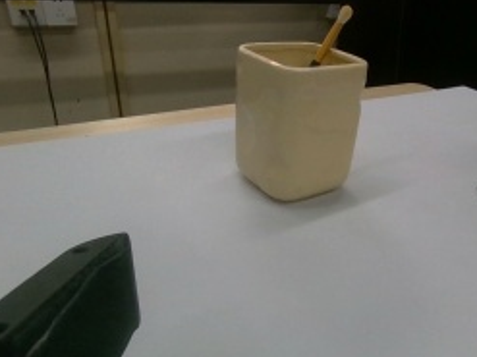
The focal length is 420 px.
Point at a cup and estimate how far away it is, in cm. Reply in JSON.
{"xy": [300, 118], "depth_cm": 30.0}
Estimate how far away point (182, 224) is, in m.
0.311
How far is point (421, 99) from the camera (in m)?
0.631
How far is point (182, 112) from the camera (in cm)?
56.2
